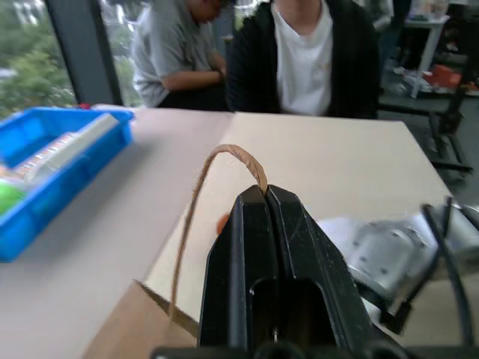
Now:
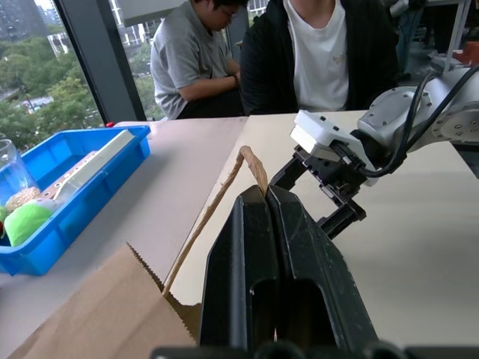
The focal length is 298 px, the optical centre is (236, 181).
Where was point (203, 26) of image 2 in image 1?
[191, 16]
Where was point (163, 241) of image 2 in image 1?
[146, 233]
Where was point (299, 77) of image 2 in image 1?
[282, 81]
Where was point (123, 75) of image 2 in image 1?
[102, 56]
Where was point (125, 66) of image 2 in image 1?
[105, 46]
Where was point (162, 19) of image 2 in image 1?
[146, 3]
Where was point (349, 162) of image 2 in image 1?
moved
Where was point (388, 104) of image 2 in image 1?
moved
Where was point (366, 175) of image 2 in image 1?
moved
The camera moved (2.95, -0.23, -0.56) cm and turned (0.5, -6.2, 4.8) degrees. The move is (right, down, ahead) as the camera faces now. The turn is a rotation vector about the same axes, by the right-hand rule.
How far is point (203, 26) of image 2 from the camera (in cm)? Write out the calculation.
In image 1: (191, 16)
Lens distortion: small
With the camera's turn undone = (191, 16) rotated by (-0.5, 6.2, -4.8) degrees = (210, 24)
Parallax in x = 210 - 203 = 7 px, too small to triangulate
Estimated depth: about 125.4 cm
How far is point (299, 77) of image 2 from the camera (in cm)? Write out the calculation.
In image 1: (282, 81)
Lens distortion: small
With the camera's turn undone = (282, 81) rotated by (-0.5, 6.2, -4.8) degrees = (307, 77)
Parallax in x = 307 - 299 = 8 px, too small to triangulate
Estimated depth: about 87.7 cm
